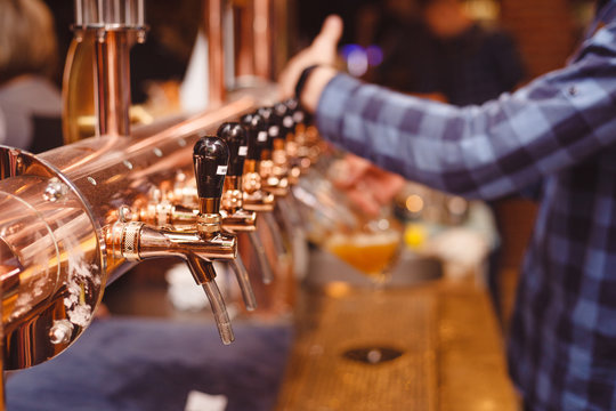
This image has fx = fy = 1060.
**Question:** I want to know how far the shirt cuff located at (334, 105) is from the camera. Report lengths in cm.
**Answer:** Roughly 155.4 centimetres.

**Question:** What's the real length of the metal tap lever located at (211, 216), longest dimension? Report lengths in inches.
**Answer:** close to 8.3 inches

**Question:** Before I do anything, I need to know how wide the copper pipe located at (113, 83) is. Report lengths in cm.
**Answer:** Close to 4.1 centimetres.

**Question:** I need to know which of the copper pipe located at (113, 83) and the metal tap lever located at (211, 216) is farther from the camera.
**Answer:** The copper pipe is further.

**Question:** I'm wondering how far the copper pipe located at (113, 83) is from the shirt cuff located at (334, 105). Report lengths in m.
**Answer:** Straight line: 0.359 metres.

